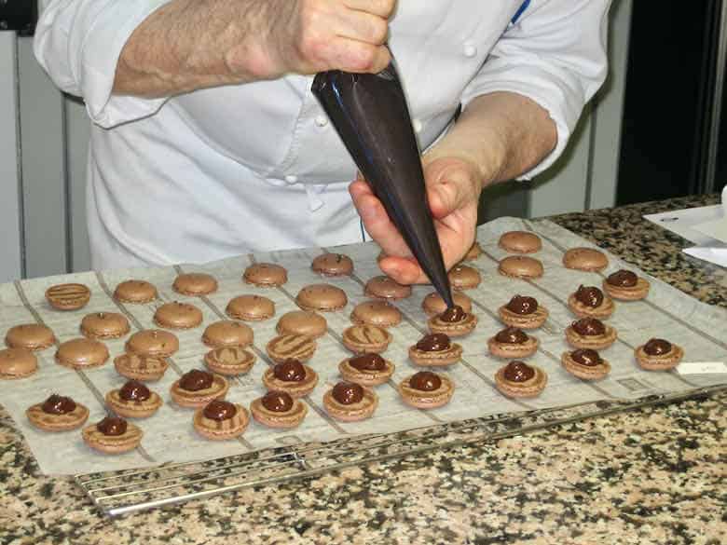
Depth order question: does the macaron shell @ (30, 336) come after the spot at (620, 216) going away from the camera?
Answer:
no
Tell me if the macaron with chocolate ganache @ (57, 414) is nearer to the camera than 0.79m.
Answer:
no
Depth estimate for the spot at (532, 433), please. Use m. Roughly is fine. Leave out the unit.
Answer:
1.6
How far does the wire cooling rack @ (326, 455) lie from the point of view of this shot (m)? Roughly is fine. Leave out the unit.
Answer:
1.6
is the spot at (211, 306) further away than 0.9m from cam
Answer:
yes
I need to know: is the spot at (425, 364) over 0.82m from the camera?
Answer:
yes
